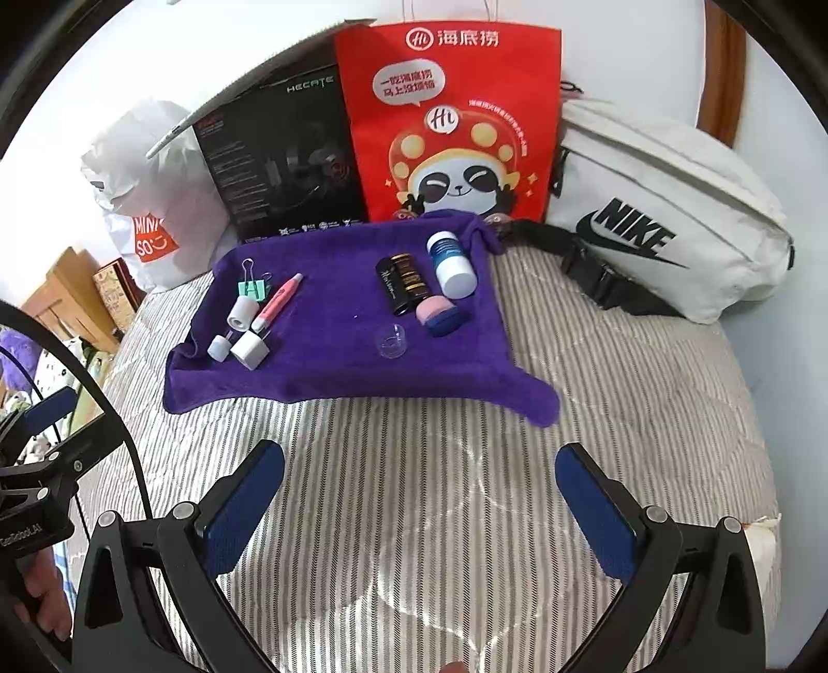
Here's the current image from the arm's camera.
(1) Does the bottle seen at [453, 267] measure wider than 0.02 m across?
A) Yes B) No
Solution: A
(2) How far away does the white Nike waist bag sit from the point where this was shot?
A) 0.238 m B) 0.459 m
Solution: A
